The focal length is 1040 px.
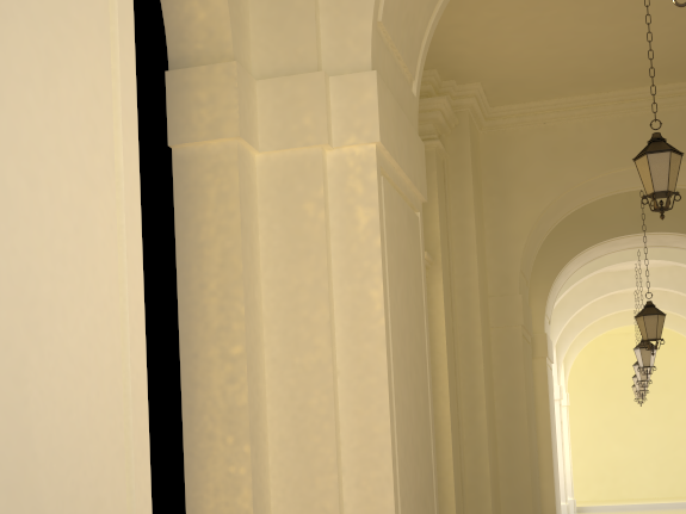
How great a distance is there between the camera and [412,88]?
24.9ft

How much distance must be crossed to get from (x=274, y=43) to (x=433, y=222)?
22.5 feet

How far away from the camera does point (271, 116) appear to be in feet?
20.6

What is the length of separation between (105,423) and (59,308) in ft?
1.13

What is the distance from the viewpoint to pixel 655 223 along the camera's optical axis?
727 inches

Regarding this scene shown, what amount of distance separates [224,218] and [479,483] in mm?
8082

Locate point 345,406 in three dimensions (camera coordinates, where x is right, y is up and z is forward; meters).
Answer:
(0.01, -0.86, 5.97)

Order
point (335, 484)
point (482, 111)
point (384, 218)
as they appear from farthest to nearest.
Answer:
point (482, 111) → point (384, 218) → point (335, 484)

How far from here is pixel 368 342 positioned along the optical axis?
6.00m

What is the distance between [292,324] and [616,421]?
1390 inches

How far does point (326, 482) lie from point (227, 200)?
168 cm

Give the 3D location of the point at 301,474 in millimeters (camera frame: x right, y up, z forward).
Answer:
(-240, -1234, 5863)

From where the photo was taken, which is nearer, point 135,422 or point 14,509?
point 14,509

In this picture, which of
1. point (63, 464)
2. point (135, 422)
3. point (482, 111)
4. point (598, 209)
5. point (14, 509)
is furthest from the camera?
point (598, 209)

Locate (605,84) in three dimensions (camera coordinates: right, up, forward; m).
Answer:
(3.45, 2.25, 14.06)

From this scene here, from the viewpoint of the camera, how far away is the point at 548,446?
59.7 feet

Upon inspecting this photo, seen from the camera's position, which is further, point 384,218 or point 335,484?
point 384,218

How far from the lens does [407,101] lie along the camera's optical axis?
288 inches

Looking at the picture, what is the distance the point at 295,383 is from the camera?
597 cm

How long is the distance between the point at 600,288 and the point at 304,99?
22363mm

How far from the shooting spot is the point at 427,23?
7.55 metres

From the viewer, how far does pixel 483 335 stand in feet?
44.6
